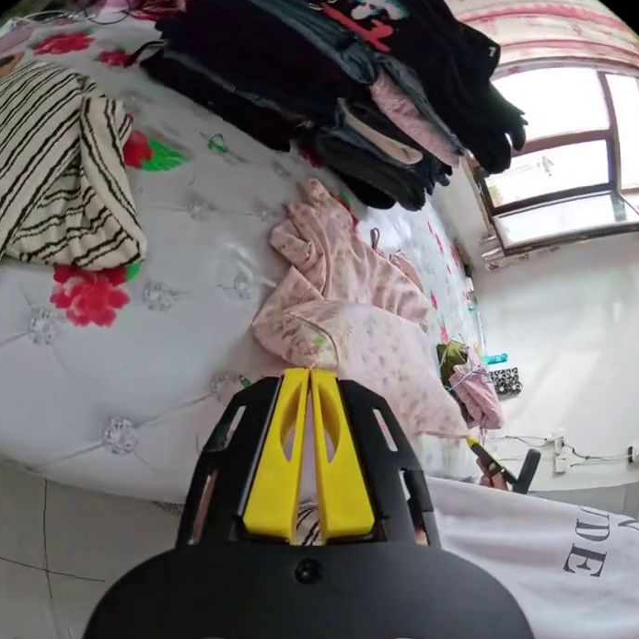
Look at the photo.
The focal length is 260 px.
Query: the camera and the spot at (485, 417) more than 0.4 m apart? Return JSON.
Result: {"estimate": true}
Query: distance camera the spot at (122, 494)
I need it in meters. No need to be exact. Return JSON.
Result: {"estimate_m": 0.18}
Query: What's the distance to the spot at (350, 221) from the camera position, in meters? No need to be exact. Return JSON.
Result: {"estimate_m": 0.65}
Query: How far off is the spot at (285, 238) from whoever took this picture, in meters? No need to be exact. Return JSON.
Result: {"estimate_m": 0.41}
